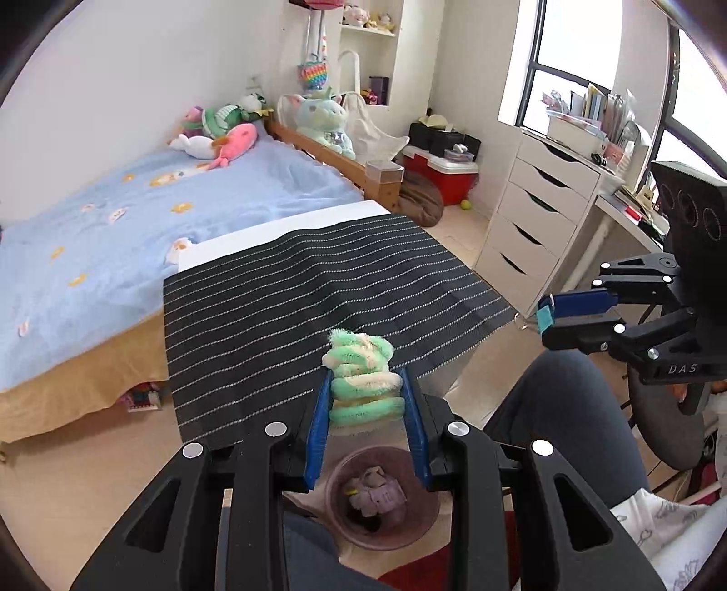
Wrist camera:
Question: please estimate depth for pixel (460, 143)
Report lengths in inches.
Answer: 56.0

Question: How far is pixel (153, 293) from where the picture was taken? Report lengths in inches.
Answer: 16.8

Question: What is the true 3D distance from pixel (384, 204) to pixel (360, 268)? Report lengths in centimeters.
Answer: 27.3

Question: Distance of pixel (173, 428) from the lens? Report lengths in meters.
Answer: 0.610

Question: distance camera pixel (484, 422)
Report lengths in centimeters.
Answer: 74.0

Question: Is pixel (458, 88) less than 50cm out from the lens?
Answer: no

